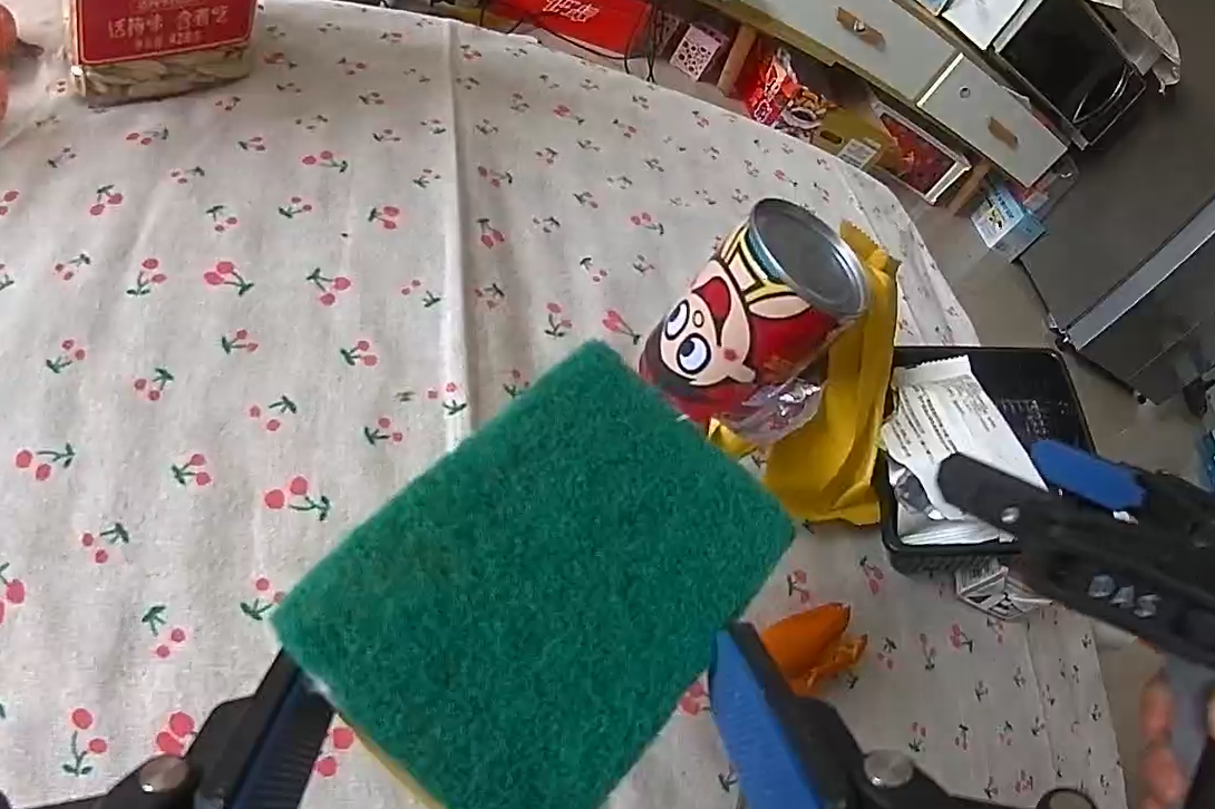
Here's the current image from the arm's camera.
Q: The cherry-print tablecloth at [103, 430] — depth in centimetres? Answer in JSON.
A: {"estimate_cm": 17.7}
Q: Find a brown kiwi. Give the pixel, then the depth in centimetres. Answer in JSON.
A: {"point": null, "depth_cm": null}
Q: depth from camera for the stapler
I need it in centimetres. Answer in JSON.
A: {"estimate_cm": null}
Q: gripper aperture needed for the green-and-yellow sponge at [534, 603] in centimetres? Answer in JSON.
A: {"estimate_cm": 5.6}
